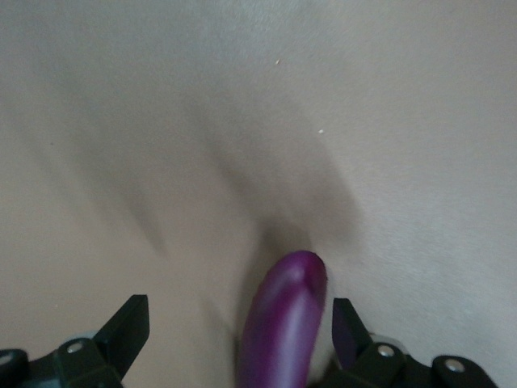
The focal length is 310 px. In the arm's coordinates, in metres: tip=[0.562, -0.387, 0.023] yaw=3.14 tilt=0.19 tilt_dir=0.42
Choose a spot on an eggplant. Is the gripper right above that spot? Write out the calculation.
Eggplant: pixel (287, 305)
Where the gripper would land: (251, 293)
Error right in the picture ~ 0.026 m
Error up in the picture ~ 0.011 m (as if seen from straight overhead; perspective puts the point's pixel below the landing spot)
Picture right, in the arm's axes = (cos(yaw), sin(yaw)) = (cos(3.14), sin(3.14)) = (-1.000, 0.002)
Picture up, in the arm's axes = (-sin(yaw), cos(yaw)) = (-0.002, -1.000)
Move = error right * picture right + error up * picture up = 0.026 * (-1.000, 0.002) + 0.011 * (-0.002, -1.000) = (-0.026, -0.011) m
New position = tip + move = (0.562, -0.387) + (-0.026, -0.011) = (0.536, -0.398) m
Distance to move = sqrt((-0.026)**2 + (-0.011)**2) = 0.028 m
Lined up (within 0.02 m)? 0.028 >= 0.02, so no
